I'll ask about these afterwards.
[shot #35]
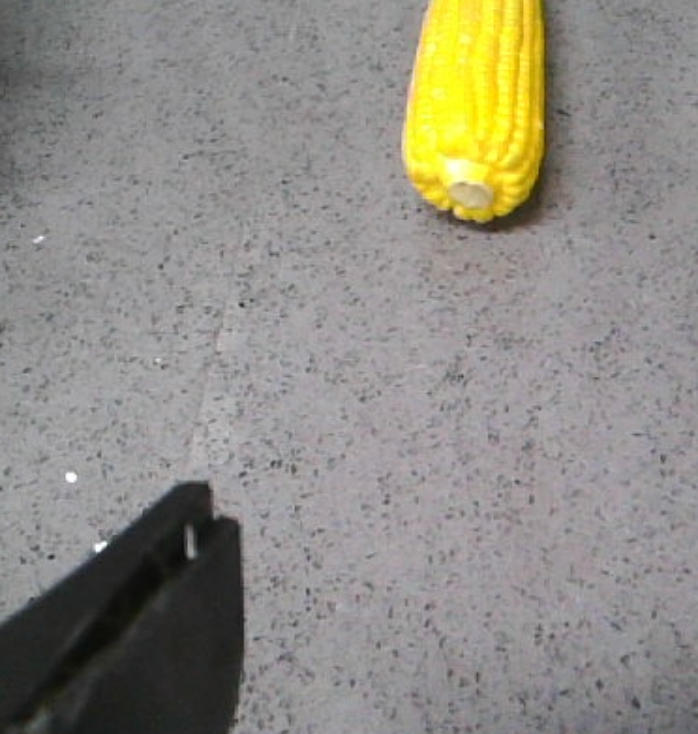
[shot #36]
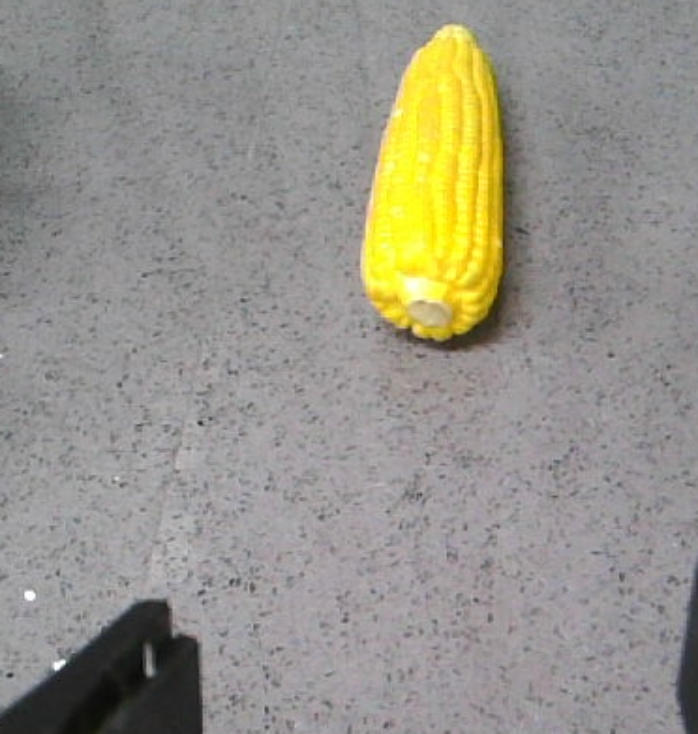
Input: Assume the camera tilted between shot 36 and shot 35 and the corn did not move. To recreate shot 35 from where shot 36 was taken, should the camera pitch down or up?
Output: Down.
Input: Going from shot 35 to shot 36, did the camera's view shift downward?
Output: No.
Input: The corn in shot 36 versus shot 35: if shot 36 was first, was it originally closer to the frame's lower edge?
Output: Yes.
